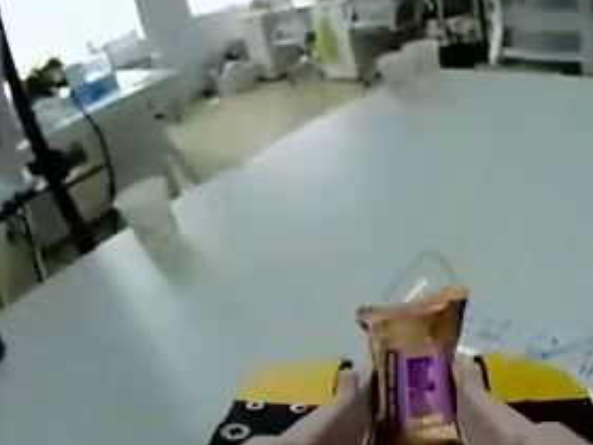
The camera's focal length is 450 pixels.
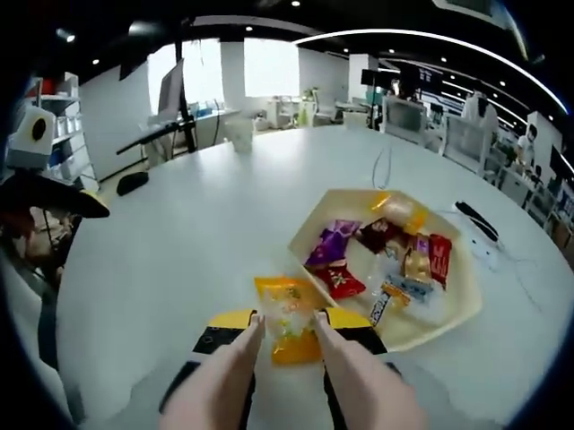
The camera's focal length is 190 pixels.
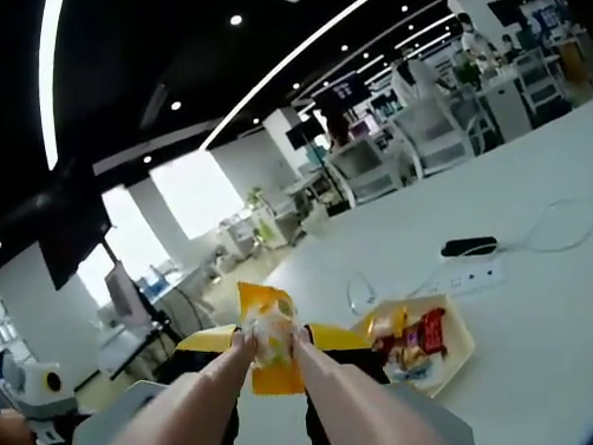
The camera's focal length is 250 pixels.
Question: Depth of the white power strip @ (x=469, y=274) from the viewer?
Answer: 0.34 meters

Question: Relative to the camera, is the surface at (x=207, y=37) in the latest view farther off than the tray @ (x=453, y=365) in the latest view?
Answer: yep

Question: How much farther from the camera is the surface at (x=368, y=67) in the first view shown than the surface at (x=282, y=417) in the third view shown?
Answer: 3.38 meters

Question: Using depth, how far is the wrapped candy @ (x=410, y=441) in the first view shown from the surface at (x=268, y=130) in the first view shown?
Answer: 3.27 meters

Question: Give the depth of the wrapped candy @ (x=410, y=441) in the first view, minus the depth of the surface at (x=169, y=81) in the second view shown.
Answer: -0.39 meters

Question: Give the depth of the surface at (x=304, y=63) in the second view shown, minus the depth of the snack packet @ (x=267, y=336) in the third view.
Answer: 3.89 meters

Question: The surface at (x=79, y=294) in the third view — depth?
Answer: 2.81 meters

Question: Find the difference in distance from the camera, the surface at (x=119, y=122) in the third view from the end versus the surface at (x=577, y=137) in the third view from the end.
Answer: 1.57 meters

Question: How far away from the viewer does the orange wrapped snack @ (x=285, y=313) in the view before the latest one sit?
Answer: 0.13 meters

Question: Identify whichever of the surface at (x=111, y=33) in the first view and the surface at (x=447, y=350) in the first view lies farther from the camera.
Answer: the surface at (x=111, y=33) in the first view

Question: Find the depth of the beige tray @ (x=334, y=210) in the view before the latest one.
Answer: 0.23 meters

